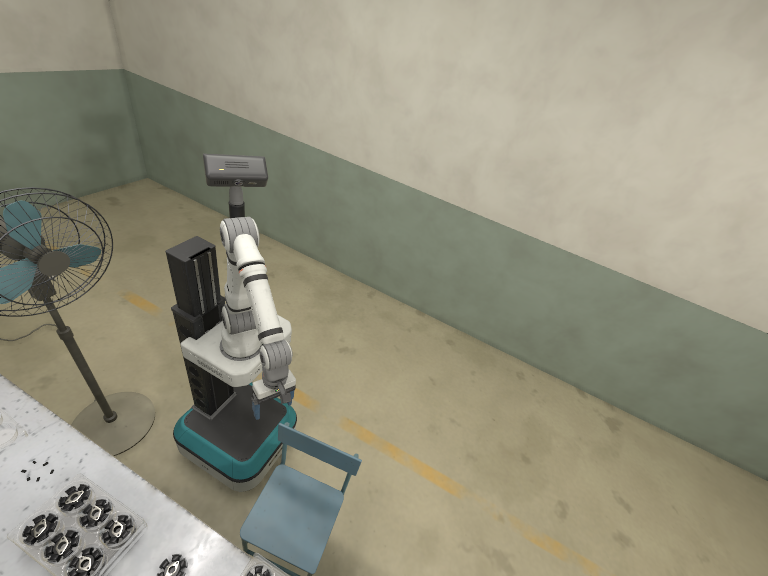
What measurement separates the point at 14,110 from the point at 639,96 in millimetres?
4239

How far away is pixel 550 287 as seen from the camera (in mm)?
2501

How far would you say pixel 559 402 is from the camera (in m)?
2.69

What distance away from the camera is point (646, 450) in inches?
99.38

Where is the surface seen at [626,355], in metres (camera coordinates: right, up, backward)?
(1.770, -0.493, -2.520)

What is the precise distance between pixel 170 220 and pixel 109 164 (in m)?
0.86

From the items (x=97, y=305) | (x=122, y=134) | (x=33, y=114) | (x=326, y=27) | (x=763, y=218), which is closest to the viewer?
(x=763, y=218)

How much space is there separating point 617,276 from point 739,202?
26.63 inches

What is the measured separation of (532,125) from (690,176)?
87.0 cm

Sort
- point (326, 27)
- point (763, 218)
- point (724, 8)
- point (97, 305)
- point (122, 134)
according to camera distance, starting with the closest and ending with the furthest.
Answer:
point (724, 8) → point (763, 218) → point (326, 27) → point (97, 305) → point (122, 134)

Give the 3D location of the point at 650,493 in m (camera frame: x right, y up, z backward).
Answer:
(1.753, -1.352, -2.271)

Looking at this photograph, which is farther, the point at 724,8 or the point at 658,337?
the point at 658,337

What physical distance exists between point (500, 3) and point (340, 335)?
228.4 cm

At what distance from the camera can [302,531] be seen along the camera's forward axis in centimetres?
132.9

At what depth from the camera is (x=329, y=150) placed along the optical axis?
2.69m

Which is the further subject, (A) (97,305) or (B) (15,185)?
(B) (15,185)

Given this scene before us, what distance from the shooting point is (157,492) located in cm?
104.9

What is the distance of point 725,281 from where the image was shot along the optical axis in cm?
203.2

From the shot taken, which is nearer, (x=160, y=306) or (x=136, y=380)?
(x=136, y=380)

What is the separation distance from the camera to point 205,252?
1.21 m

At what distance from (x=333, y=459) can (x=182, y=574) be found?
21.09 inches

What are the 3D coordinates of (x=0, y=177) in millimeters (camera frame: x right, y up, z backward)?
(-3030, 873, -2729)

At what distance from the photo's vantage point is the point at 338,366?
97.86 inches
